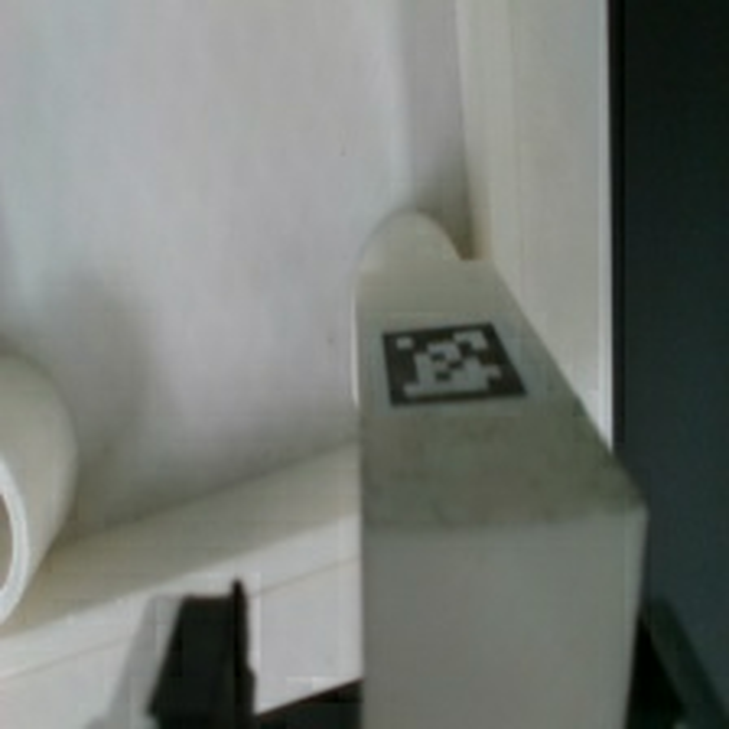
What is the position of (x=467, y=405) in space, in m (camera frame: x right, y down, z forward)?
(0.014, 0.004, 0.074)

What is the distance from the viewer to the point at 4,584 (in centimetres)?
12.8

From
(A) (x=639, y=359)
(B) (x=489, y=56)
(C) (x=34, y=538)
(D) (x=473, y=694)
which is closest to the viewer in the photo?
(D) (x=473, y=694)

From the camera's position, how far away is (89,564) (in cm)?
14.1

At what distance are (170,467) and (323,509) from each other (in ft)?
0.158

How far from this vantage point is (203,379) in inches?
5.70

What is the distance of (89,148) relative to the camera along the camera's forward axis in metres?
0.132

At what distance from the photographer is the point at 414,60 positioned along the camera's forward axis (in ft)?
0.432

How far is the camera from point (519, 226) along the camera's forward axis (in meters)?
0.116

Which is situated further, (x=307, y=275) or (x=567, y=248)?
(x=307, y=275)

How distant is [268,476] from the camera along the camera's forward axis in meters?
0.150

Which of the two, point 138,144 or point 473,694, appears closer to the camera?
point 473,694

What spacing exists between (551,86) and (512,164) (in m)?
0.012

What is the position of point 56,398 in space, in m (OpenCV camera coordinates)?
(-0.086, 0.006, 0.142)

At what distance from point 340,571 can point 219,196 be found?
0.208 feet

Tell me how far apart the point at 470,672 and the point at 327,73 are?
3.77 inches

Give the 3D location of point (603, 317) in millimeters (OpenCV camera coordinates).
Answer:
(55, -5, 122)

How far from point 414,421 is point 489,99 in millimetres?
56

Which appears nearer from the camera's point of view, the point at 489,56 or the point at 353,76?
the point at 489,56

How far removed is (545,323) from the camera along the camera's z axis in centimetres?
12.1

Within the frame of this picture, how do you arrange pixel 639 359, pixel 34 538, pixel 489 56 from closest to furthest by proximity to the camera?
pixel 489 56 → pixel 34 538 → pixel 639 359

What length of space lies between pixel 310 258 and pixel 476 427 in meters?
0.079

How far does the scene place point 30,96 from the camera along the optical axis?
12.9 centimetres
